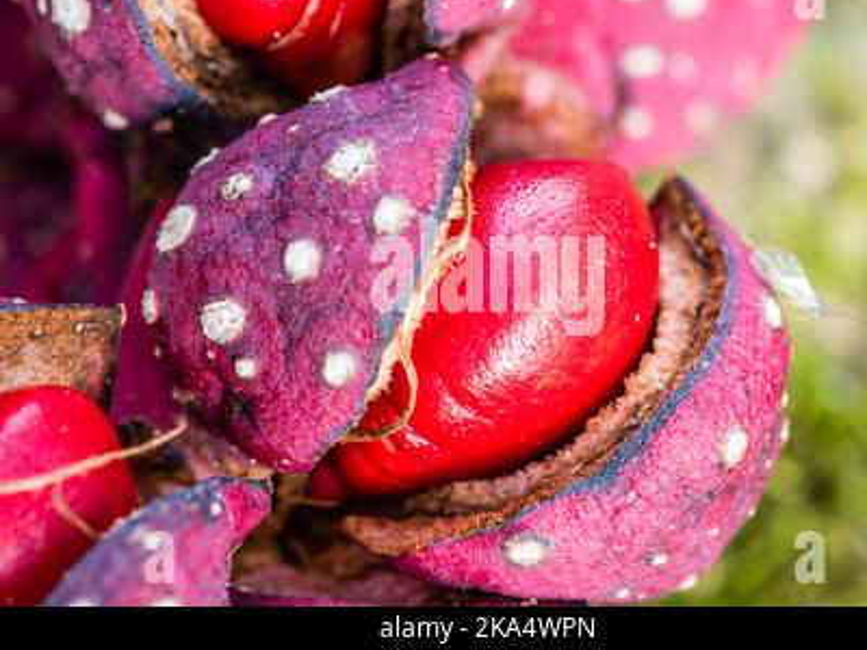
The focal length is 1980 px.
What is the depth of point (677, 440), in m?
0.058
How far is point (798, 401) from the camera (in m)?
0.083
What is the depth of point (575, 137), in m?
0.072
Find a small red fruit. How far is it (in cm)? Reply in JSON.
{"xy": [516, 343], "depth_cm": 5.8}
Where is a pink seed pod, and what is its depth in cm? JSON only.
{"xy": [631, 449], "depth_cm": 5.7}
